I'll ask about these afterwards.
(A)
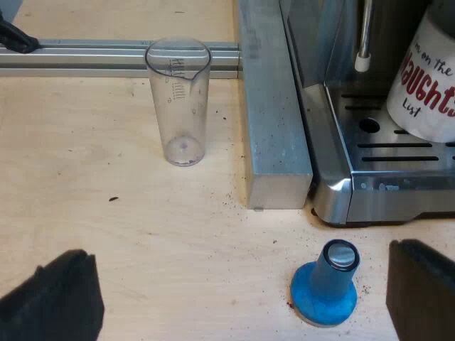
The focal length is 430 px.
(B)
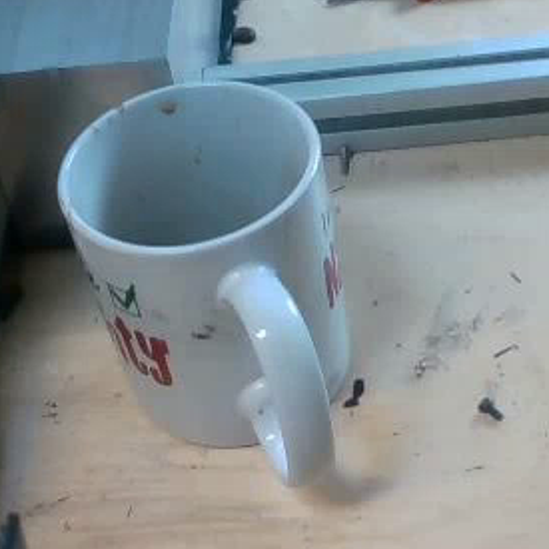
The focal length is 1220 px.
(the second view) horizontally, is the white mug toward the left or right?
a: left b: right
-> a
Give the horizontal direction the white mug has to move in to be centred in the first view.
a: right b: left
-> b
